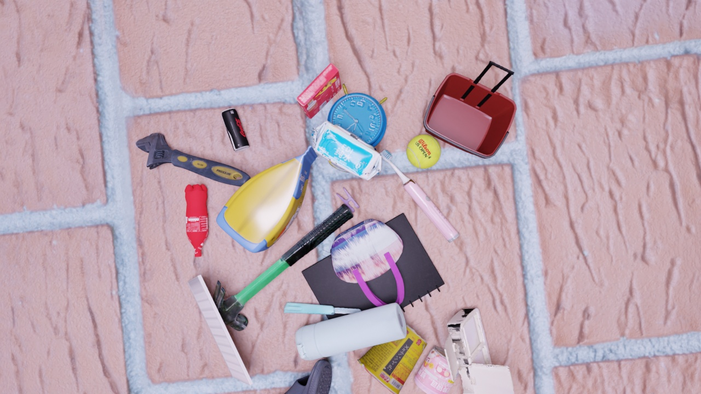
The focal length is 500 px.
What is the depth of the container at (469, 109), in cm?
89.1
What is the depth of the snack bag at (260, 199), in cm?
91.9
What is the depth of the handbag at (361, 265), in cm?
95.0
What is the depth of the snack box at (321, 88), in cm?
93.1
